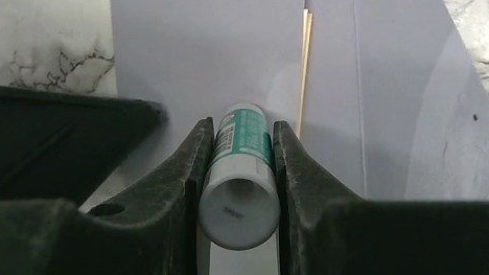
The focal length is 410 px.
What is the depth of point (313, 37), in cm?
17.7
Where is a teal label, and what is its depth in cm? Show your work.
Position in the image: (242, 130)
Endpoints: (217, 134), (269, 140)
Apparent size = √((269 - 217)² + (140 - 134)²) = 52 px
Real size ≈ 1.7 cm
Distance = focal length × real size / apparent size = 410 × 1.7 / 52 = 13.4 cm
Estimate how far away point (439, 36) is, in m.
0.170
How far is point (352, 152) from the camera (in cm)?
17.6
